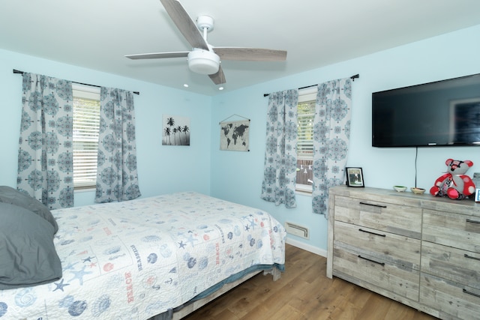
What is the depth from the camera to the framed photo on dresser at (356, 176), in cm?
250.8
